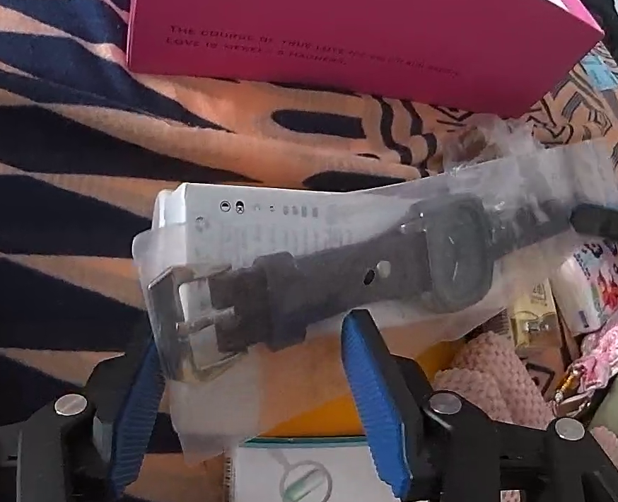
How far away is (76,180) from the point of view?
0.16 metres

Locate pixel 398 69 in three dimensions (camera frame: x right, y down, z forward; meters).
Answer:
(0.054, -0.104, 0.236)

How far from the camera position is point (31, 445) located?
0.197 ft

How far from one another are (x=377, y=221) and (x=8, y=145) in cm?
15.9

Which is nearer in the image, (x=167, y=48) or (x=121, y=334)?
(x=121, y=334)

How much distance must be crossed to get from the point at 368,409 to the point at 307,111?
174mm

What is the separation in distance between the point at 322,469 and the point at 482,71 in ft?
0.80

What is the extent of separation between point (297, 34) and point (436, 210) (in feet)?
0.38

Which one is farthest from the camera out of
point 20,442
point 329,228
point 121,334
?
point 121,334

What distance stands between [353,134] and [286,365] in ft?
0.51

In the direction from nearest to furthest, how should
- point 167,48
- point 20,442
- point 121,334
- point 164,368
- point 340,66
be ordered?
point 20,442 → point 164,368 → point 121,334 → point 167,48 → point 340,66

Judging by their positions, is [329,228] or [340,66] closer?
[329,228]

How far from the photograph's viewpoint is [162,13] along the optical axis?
0.17m

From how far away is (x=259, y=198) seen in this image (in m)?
0.12

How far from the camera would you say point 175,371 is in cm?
10.1

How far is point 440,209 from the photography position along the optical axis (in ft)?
0.50

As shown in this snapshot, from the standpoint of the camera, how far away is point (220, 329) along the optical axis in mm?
105

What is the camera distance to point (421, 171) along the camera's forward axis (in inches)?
8.92

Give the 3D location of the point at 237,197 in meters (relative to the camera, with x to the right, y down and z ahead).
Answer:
(-0.019, -0.014, 0.117)

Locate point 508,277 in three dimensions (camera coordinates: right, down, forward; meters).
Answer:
(0.089, 0.013, 0.180)

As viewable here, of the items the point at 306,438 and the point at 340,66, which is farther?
the point at 340,66

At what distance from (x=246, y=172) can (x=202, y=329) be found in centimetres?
9.6

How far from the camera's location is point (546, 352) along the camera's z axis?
0.23m
